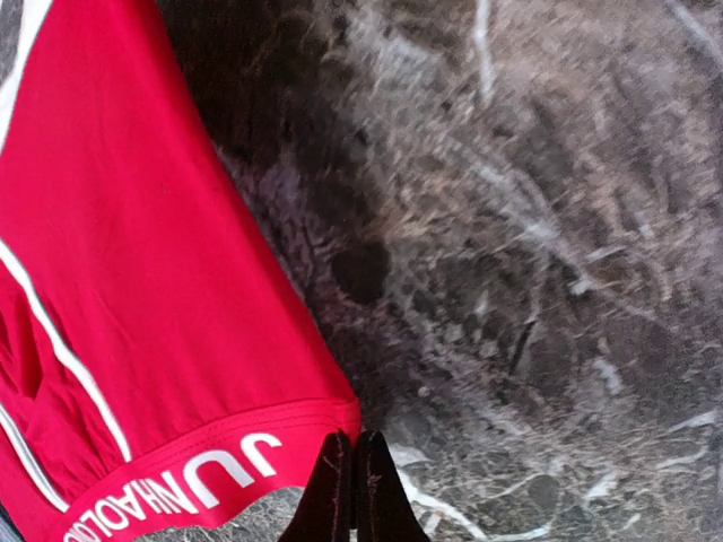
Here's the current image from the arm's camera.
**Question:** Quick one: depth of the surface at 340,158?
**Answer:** approximately 3.9 in

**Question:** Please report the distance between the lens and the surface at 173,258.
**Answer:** approximately 4.0 in

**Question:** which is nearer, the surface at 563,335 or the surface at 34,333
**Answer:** the surface at 563,335

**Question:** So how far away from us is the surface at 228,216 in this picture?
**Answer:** approximately 3.6 in

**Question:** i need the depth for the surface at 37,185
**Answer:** approximately 4.4 in

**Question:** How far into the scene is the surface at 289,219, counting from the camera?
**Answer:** approximately 4.1 in

